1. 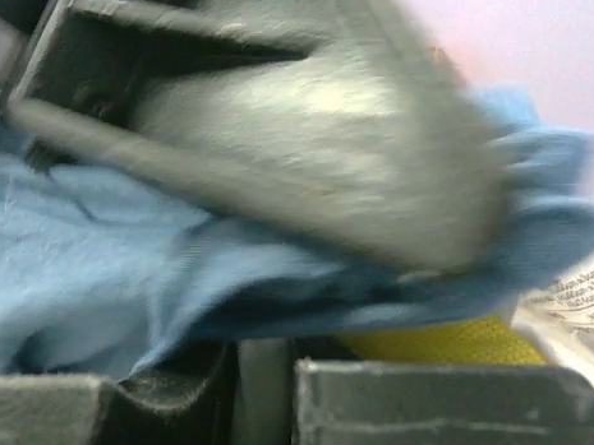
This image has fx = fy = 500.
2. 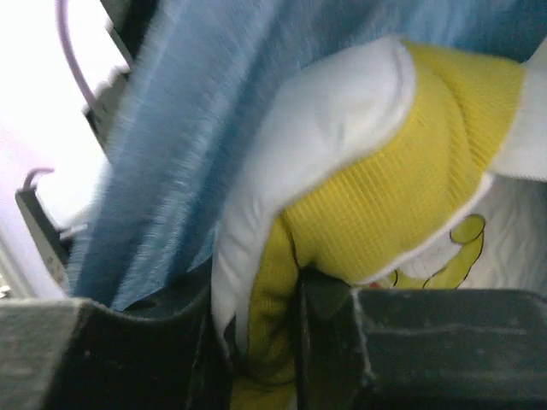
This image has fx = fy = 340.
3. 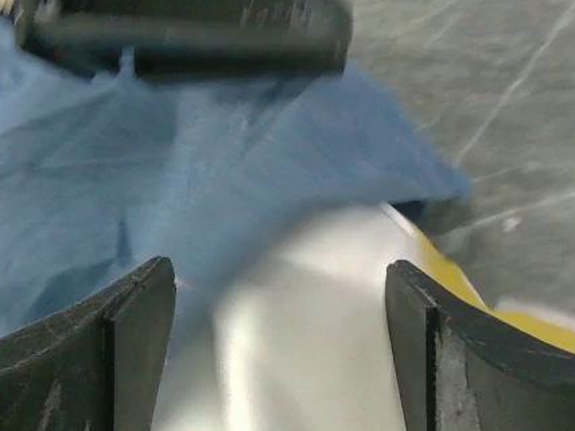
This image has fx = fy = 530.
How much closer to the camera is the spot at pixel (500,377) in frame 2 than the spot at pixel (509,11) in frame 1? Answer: 54.8 cm
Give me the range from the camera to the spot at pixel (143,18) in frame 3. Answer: about 15.5 cm
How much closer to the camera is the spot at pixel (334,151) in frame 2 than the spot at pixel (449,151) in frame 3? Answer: 26.3 cm
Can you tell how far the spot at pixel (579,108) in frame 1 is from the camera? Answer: about 54.8 cm
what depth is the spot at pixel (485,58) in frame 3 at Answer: about 38.0 cm
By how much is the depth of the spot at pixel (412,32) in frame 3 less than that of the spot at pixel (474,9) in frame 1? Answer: 21.0 cm
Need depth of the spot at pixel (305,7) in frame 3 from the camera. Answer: about 16.7 cm
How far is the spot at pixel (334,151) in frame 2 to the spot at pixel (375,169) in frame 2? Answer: about 1.3 cm
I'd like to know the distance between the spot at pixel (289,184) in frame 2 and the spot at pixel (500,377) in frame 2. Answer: about 6.5 cm
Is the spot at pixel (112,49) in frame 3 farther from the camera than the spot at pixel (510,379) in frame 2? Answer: yep
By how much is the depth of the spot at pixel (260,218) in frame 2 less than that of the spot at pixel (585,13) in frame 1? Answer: 41.2 cm
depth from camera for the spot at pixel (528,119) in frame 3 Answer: about 34.4 cm
